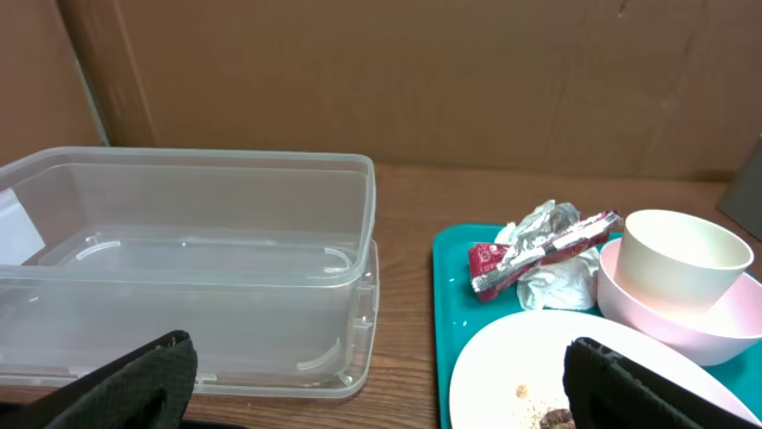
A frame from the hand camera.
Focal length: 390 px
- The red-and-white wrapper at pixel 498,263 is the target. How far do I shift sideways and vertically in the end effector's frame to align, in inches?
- 3.9 in right, 4.3 in down
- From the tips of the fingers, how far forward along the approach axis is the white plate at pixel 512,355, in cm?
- 13.9 cm
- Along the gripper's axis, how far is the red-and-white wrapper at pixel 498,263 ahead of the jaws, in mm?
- 208 mm
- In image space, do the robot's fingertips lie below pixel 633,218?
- yes
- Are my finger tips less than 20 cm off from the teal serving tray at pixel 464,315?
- no
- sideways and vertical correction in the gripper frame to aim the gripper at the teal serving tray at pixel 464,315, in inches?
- 2.8 in right, 5.9 in down
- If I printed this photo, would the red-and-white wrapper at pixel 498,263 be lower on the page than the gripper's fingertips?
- no
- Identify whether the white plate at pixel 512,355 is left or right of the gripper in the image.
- right
